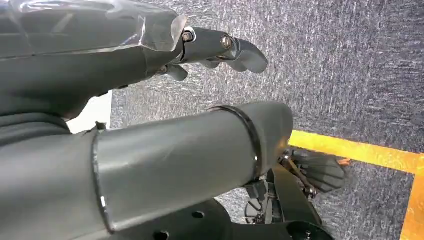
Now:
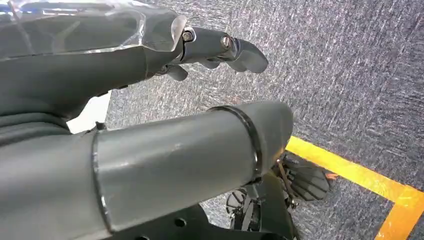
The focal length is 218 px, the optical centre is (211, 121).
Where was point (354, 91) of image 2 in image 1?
[344, 74]
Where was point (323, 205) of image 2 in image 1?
[343, 193]
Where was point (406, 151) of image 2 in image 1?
[411, 120]
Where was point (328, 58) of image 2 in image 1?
[312, 49]
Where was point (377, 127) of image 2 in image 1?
[375, 102]
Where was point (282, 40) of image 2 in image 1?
[264, 42]
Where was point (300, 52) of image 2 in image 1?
[284, 49]
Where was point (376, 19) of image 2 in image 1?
[347, 3]
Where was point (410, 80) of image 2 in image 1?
[394, 51]
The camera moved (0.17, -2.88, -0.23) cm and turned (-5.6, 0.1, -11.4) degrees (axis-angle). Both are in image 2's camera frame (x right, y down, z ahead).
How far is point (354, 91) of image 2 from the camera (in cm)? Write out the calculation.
Same point in image 1: (344, 74)
Lens distortion: small
Without the rotation = (344, 74) rotated by (5.6, -0.1, 11.4) degrees = (355, 79)
Parallax in y = 79 - 91 = -12 px
Pixels from centre = 79 - 121 = -42 px
Depth = (focal length * move down - pixels from centre * move ahead) / parallax = (218 * (-2.88) - (-42) * (-0.23)) / (-12) = (-627.84 - 9.66) / (-12) = -637.5 / (-12) = 53.1 cm
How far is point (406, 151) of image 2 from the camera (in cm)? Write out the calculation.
Same point in image 1: (411, 120)
Lens distortion: small
Without the rotation = (411, 120) rotated by (5.6, -0.1, 11.4) degrees = (408, 138)
Parallax in y = 138 - 151 = -13 px
Pixels from centre = 138 - 121 = 17 px
Depth = (focal length * move down - pixels from centre * move ahead) / parallax = (218 * (-2.88) - 17 * (-0.23)) / (-13) = (-627.84 - (-3.91)) / (-13) = -623.93 / (-13) = 48.0 cm
